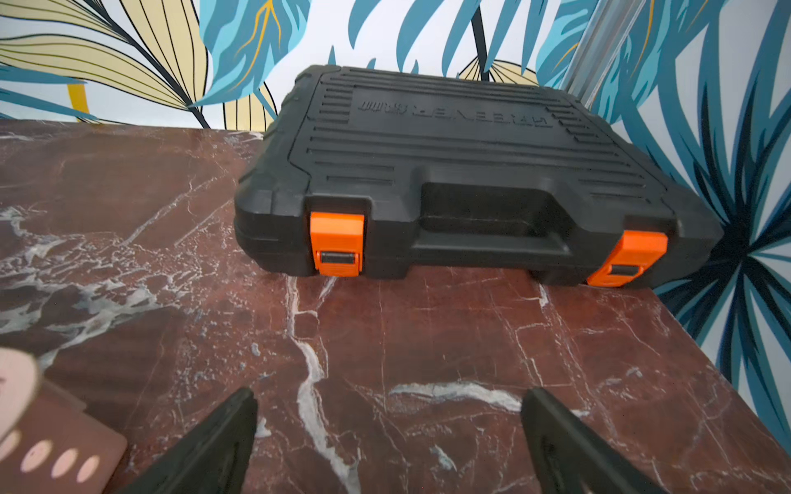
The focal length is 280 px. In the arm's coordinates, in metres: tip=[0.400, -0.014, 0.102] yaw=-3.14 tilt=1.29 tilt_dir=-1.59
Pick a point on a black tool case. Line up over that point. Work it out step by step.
Black tool case: pixel (484, 173)
Where the gripper would land: (376, 463)
Offset right in the image ~ 0.074 m
Offset up in the image ~ 0.162 m
Image right, in the arm's axes = (cos(yaw), sin(yaw)) = (cos(-3.14), sin(-3.14)) = (-1.000, -0.002)
Image up, in the arm's axes = (-sin(yaw), cos(yaw)) = (0.002, -1.000)
Move = offset right * image right + offset up * image up = 0.074 * (-1.000, -0.002) + 0.162 * (0.002, -1.000) = (-0.074, -0.162) m
Goal = tip + move = (0.400, -0.014) + (-0.074, -0.162) = (0.326, -0.176) m
Distance to move = sqrt((-0.074)**2 + (-0.162)**2) = 0.178 m
Lined up to begin with (within 0.02 m)? 0.178 >= 0.02, so no
